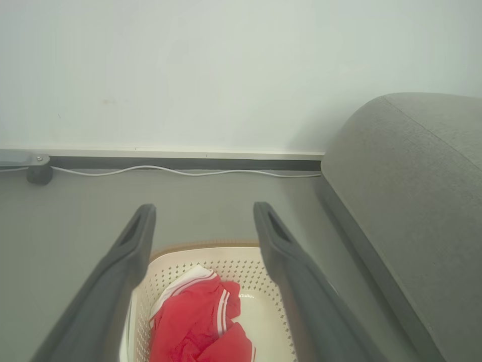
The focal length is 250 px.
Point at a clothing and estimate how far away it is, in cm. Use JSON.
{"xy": [195, 327], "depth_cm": 43.3}
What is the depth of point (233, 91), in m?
0.643
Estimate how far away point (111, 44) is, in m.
0.527
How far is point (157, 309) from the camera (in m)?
0.445
